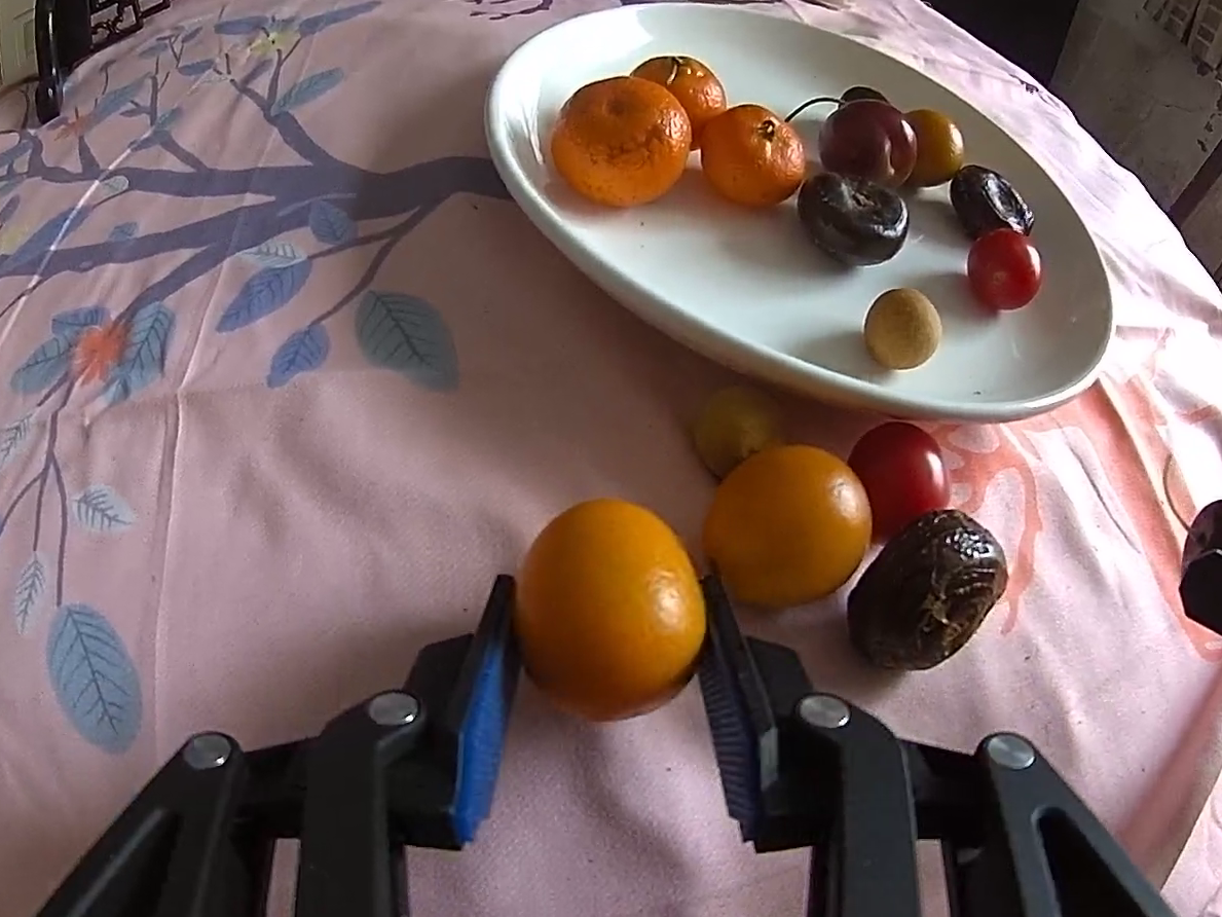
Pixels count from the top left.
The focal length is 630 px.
Prompt: To get to the brown wrinkled chestnut at (927, 588), must the yellowish fruit at (737, 429) move right or left in the picture?
Response: right

Prompt: Right or left? Which way must the red tomato at (899, 473) be moved for it to appear horizontally centred in the photo?
Response: left

Prompt: quick one: does the small orange fruit at (608, 609) move right or left to get to the brown wrinkled chestnut at (927, 588)?
Response: right

Prompt: Destination is the small orange fruit at (608, 609). Moving the red tomato at (899, 473) there: closer to the camera or farther from the camera?
Response: closer

Prompt: Seen from the camera, does the yellowish fruit at (737, 429) have to move closer or farther to get over to the small orange fruit at (608, 609)?
Response: closer

Prompt: Is the small orange fruit at (608, 609) less wide than 5cm?
Response: Yes

Prompt: From the yellowish fruit at (737, 429), which vertical direction in the image leads to the brown wrinkled chestnut at (927, 588)? Say up or down.
Response: down

